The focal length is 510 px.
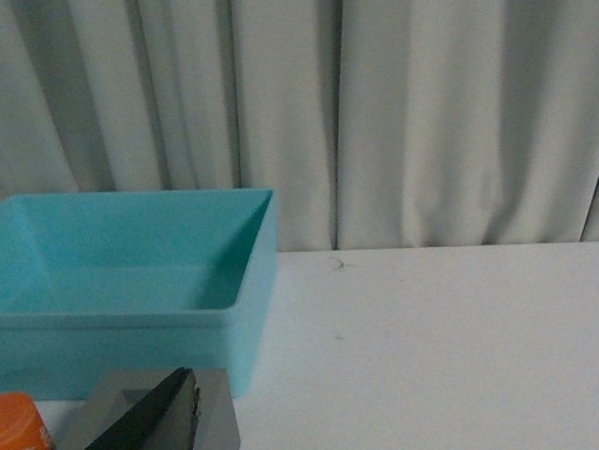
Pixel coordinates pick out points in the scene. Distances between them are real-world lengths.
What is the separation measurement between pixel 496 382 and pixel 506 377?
1.2 centimetres

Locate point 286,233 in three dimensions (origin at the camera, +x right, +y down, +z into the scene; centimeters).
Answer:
(-1.5, 1.1, 65.7)

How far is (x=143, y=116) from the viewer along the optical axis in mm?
594

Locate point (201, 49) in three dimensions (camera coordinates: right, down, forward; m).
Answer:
(-0.100, -0.179, 0.542)

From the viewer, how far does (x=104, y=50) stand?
0.55m

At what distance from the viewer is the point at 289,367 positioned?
18.92 inches

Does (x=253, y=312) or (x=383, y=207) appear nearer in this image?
(x=253, y=312)

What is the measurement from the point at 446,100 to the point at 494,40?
7.8 cm

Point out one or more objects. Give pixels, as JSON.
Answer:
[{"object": "box", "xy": [97, 335]}]

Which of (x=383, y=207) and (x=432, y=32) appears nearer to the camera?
(x=432, y=32)

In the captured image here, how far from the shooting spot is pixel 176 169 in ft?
2.03

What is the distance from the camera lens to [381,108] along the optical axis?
0.56m

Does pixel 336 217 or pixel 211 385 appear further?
pixel 336 217

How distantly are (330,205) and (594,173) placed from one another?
0.33 metres

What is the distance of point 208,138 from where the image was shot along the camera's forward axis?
59.0 cm

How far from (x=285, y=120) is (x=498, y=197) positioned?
28.9cm

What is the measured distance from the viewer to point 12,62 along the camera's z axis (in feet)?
1.87

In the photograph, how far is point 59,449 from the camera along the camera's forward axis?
31.8cm
